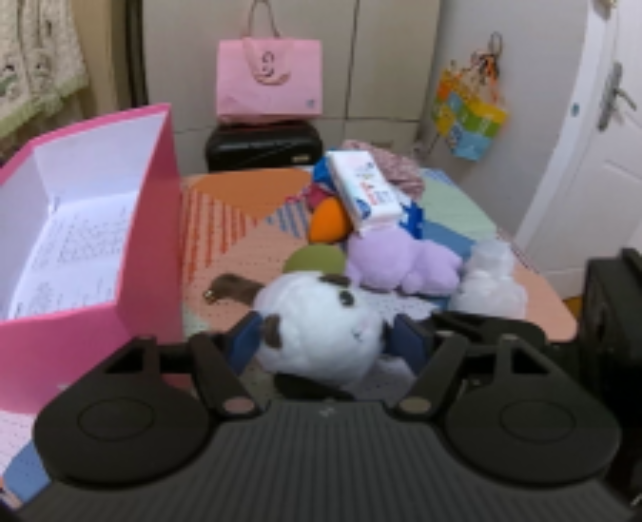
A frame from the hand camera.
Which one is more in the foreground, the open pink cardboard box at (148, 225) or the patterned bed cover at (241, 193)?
Of the open pink cardboard box at (148, 225) and the patterned bed cover at (241, 193), nearest the camera position is the open pink cardboard box.
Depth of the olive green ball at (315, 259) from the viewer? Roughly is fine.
The distance between the lens and the olive green ball at (315, 259) is 0.21 m.
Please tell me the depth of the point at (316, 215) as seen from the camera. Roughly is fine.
The point at (316, 215) sits 0.27 m from the camera.
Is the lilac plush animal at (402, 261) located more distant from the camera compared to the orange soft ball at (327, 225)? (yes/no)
no
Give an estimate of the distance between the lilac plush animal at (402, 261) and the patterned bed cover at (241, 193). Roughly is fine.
Measured in 3D, the distance from the lilac plush animal at (402, 261) to the patterned bed cover at (241, 193) is 0.21 m.
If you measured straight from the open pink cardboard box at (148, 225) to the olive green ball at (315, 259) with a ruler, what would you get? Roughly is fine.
Going straight from the open pink cardboard box at (148, 225) to the olive green ball at (315, 259) covers 0.11 m.
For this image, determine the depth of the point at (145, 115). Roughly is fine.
Seen from the camera, the point at (145, 115) lies at a depth of 0.27 m.
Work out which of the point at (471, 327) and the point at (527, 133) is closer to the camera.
The nearer to the camera, of the point at (471, 327) and the point at (527, 133), is the point at (471, 327).
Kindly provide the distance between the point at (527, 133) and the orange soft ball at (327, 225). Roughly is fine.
The distance of the point at (527, 133) from the orange soft ball at (327, 225) is about 0.71 m.
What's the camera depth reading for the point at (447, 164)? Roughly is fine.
The point at (447, 164) is at a depth of 1.02 m.
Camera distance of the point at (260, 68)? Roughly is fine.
The point at (260, 68) is at a depth of 0.74 m.
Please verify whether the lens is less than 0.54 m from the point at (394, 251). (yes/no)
yes
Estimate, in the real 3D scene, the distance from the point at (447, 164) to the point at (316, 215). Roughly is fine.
Measured point to point, the point at (447, 164) and the point at (316, 215) are 0.92 m apart.
